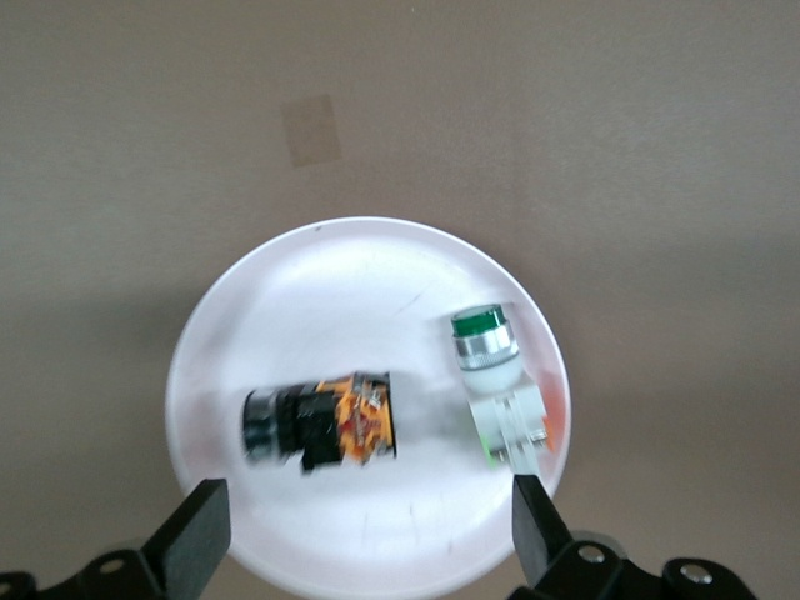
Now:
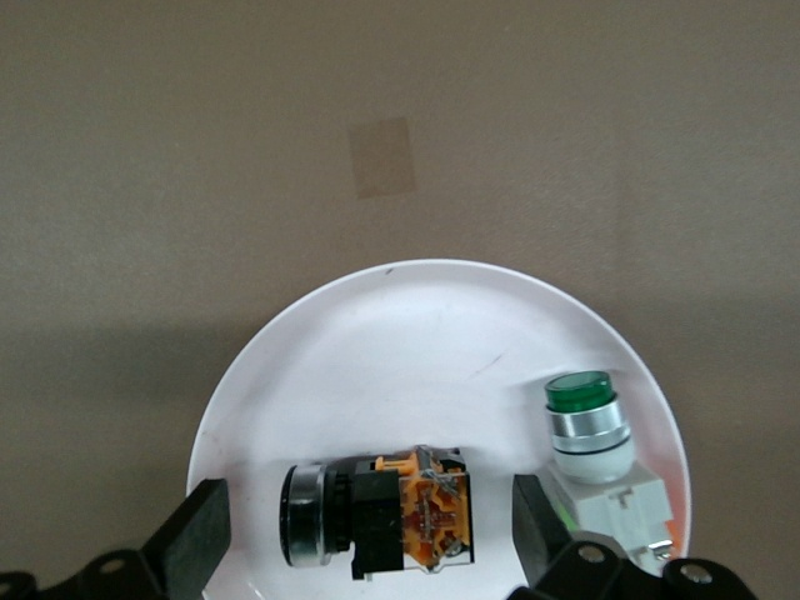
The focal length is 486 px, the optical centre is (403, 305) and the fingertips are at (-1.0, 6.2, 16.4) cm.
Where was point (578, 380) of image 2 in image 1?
[476, 312]
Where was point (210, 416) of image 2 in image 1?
[183, 356]
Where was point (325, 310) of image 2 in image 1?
[269, 264]
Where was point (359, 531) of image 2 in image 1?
[304, 438]
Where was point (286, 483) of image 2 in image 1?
[246, 405]
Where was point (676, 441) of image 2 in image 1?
[557, 356]
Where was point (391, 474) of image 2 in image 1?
[328, 393]
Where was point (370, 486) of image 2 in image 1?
[311, 403]
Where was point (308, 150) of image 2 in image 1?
[247, 127]
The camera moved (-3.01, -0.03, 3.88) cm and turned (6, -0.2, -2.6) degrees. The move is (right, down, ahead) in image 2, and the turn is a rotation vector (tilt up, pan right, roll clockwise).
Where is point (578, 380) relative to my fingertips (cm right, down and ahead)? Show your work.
Match in image 1: (476, 312)
Lens distortion: small
Corrected for the turn = (476, 312) rotated by (-6, 0.2, 2.6) degrees = (477, 367)
Disparity in x = 477 - 578 = -101 px
Pixels from centre = 477 - 403 = 74 px
Depth = (focal length * move right - pixels from centre * move ahead) / disparity = (486 * (-3.01) - 74 * 3.88) / (-101) = (-1462.86 - 287.12) / (-101) = -1749.98 / (-101) = 17.3 cm
Right of the camera = (x - centre x) * depth / focal length = (578 - 403) * 17.3 / 486 = 6.2 cm
Down from the camera = (y - centre y) * depth / focal length = (380 - 305) * 17.3 / 486 = 2.7 cm
Offset = (right, down, depth) - fingertips = (6.2, 2.7, 17.3) - (-1.0, 6.2, 16.4) = (7.2, -3.5, 0.9) cm
Would the fingertips close on that exact spot? no
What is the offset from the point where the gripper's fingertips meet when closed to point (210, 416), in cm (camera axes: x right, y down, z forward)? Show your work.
Match in image 1: (183, 356)
Lens distortion: small
Corrected for the turn = (183, 356) rotated by (-6, 0.2, 2.6) degrees = (178, 398)
Disparity in x = 178 - 210 = -32 px
Pixels from centre = 178 - 403 = -225 px
Depth = (focal length * move right - pixels from centre * move ahead) / disparity = (486 * (-3.01) - (-225) * 3.88) / (-32) = (-1462.86 - (-873)) / (-32) = -589.86 / (-32) = 18.4 cm
Right of the camera = (x - centre x) * depth / focal length = (210 - 403) * 18.4 / 486 = -7.3 cm
Down from the camera = (y - centre y) * depth / focal length = (416 - 305) * 18.4 / 486 = 4.2 cm
Offset = (right, down, depth) - fingertips = (-7.3, 4.2, 18.4) - (-1.0, 6.2, 16.4) = (-6.3, -2.0, 2.0) cm
Would the fingertips close on that exact spot? no
